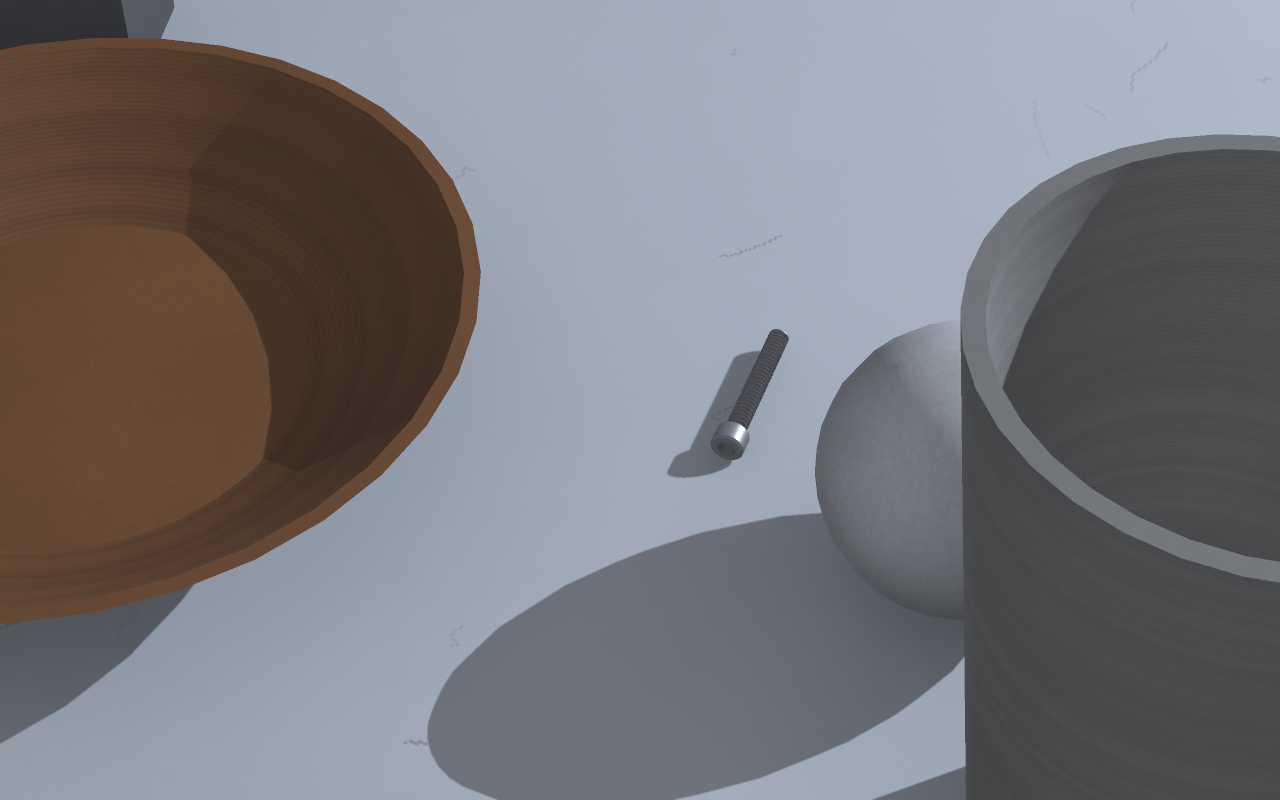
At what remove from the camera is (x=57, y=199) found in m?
0.457

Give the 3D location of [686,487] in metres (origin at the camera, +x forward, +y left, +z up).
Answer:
(0.413, -0.008, -0.015)

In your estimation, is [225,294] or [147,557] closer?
[147,557]

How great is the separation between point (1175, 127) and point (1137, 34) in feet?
0.105

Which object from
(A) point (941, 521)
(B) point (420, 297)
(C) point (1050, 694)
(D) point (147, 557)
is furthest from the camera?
(B) point (420, 297)

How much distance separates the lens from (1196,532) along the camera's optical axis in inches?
13.57

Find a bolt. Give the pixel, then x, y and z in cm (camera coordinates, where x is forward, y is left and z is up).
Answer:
[749,399], at (42.1, -2.0, 0.0)

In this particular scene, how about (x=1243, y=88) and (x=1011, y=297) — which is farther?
(x=1243, y=88)

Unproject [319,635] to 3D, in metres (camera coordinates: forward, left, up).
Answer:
(0.390, 0.053, -0.039)

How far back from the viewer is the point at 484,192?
469mm

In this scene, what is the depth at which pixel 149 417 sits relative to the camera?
0.419 meters

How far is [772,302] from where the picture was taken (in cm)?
44.6

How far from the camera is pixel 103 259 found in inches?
17.68

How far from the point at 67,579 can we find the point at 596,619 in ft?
0.285

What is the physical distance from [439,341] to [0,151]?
11.0cm

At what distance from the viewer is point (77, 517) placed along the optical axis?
15.85 inches

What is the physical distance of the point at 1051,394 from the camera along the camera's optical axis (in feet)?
1.046

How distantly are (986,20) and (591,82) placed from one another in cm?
8.8
